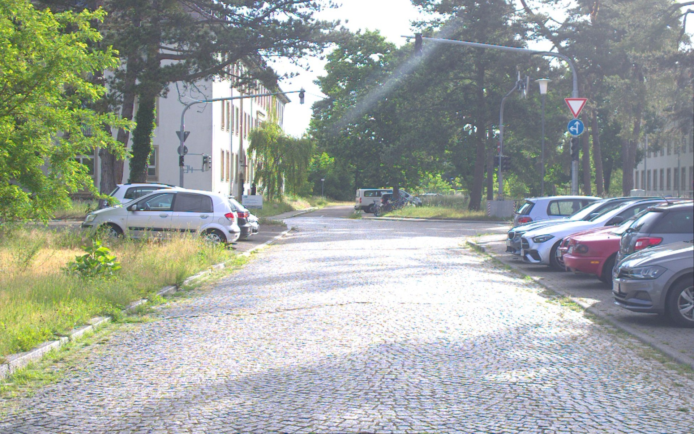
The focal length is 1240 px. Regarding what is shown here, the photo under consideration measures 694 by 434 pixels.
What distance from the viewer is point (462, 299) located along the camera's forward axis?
17956 mm

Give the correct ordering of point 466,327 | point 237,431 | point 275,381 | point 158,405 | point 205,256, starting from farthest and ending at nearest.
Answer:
point 205,256 > point 466,327 > point 275,381 > point 158,405 > point 237,431

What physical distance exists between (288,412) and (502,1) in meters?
62.9

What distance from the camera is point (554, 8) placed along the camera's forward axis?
7505 centimetres

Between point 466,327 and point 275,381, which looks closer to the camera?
point 275,381

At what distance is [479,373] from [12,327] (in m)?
4.59

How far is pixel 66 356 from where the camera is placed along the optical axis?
1192 cm

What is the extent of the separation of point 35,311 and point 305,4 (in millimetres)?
40790

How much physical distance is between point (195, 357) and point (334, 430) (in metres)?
3.76

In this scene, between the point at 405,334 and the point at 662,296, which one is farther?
the point at 662,296

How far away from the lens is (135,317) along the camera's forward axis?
15.0 metres

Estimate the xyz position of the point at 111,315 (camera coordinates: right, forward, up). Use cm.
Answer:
(-275, 1461, -121)

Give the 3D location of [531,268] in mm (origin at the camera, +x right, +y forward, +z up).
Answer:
(3886, 25781, -1165)

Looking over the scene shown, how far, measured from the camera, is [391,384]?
980cm

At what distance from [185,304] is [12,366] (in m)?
6.87

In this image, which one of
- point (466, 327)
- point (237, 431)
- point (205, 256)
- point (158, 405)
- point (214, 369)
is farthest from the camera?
point (205, 256)

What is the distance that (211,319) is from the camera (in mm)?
14754

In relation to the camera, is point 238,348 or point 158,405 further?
point 238,348

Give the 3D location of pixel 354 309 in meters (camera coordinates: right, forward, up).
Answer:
(0.13, 16.03, -1.24)

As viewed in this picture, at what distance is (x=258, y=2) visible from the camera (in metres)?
50.7

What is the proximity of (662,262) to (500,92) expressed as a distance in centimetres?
5964

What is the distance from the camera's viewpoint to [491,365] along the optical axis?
11.1 metres

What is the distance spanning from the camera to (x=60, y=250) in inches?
1039
